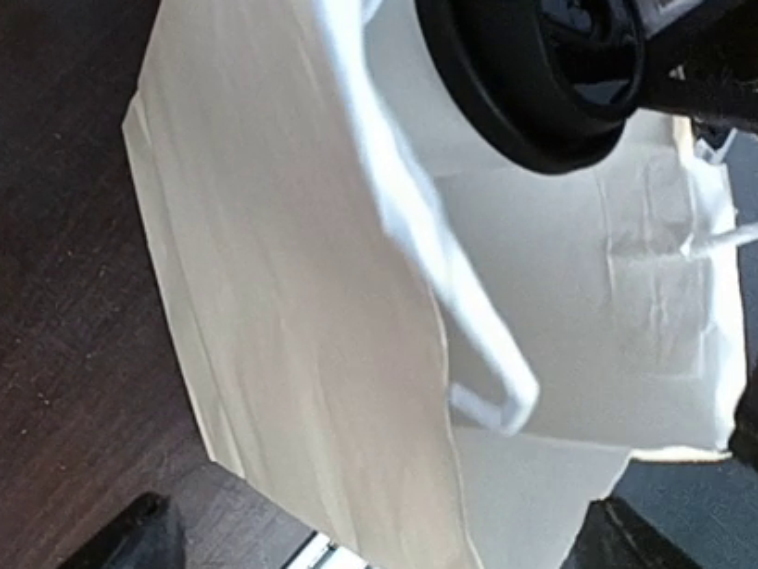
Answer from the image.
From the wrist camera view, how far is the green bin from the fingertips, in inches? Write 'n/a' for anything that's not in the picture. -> n/a
Break down the path from the hand to the black lid near (545, 54) into its three gripper-frame parts. [inches]
Write 'n/a' for anything that's not in the picture. -> Should be 1.5 inches to the right, 2.5 inches up and 3.1 inches forward.
